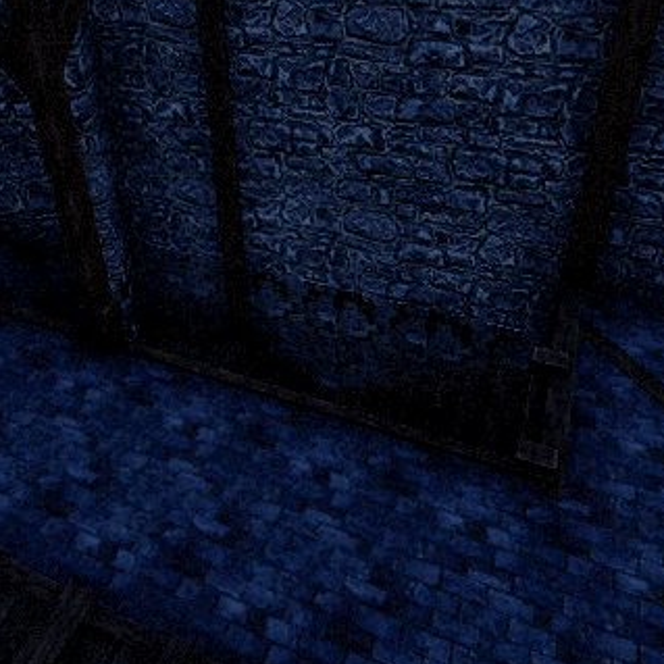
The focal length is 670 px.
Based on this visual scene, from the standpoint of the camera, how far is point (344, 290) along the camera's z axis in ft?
35.6

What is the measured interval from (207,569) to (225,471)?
1.01 m

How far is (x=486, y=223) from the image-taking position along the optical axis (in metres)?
9.21

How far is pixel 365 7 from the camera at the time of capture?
7.77 m

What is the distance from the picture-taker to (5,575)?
20.1 ft

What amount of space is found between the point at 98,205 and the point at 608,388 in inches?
287

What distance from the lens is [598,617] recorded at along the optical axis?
6136 mm

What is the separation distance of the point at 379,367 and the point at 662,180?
17.4 feet

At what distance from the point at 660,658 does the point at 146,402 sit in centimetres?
516

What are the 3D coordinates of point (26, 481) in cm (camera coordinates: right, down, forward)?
(-313, 147, 686)

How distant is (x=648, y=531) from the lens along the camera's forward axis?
6.71 metres

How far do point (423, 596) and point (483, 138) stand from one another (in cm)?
527

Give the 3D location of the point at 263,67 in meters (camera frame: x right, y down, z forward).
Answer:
(-0.95, -3.70, 8.74)

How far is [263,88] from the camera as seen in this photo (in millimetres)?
8961

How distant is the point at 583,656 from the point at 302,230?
254 inches

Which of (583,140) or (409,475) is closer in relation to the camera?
(409,475)

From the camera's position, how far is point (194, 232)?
1119 cm

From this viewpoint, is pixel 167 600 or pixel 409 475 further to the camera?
pixel 409 475

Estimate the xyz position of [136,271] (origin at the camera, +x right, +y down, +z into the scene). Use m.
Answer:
(-3.73, -1.18, 12.32)

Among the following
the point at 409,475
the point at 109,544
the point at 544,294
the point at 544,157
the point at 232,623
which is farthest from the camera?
the point at 544,294

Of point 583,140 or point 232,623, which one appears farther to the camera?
point 583,140

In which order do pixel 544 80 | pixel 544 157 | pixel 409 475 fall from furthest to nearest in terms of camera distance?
pixel 544 157, pixel 544 80, pixel 409 475

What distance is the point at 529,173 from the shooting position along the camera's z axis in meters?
8.53
